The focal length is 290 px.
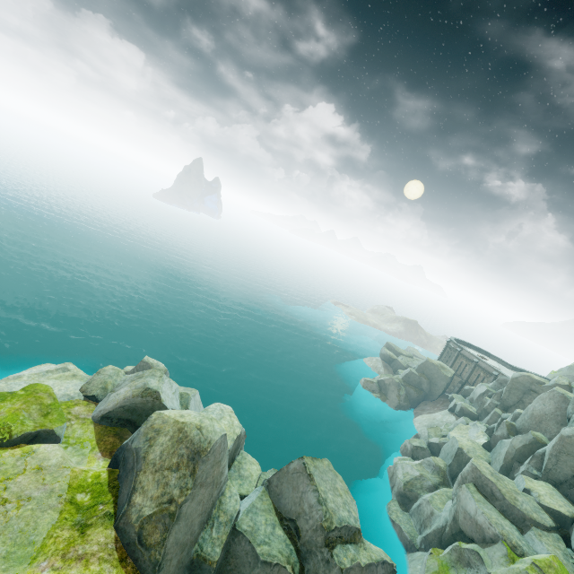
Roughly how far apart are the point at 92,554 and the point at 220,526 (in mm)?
4803

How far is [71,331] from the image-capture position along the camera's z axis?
39.8m

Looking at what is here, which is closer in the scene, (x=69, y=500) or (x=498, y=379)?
(x=69, y=500)

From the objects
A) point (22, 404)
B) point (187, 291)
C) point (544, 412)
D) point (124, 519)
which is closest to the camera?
point (124, 519)

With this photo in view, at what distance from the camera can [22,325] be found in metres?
38.2

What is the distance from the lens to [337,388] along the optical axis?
5522cm

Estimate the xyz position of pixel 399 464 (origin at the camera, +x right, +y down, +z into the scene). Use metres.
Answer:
(11.28, 17.74, 28.75)

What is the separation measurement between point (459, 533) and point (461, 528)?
3.60ft

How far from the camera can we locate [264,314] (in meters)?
73.1

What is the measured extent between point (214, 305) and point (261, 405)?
2897 centimetres

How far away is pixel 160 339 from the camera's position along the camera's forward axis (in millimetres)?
45375

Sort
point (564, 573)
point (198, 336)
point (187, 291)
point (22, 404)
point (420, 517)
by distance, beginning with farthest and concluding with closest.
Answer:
point (187, 291)
point (198, 336)
point (420, 517)
point (564, 573)
point (22, 404)

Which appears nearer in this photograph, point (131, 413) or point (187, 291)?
point (131, 413)

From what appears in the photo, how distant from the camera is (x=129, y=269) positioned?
75000mm

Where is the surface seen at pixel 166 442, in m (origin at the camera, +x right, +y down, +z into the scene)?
(-5.24, 6.76, 12.46)

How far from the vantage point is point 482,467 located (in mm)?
21422

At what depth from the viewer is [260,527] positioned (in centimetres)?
1313

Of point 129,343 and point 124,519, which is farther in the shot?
point 129,343

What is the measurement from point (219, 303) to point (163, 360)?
33.3 meters

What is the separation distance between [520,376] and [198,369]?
42.4 m

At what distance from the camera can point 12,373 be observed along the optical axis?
2488 centimetres

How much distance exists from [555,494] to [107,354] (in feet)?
149

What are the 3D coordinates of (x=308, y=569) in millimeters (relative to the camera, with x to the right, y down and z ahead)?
(911, 12185, 12398)
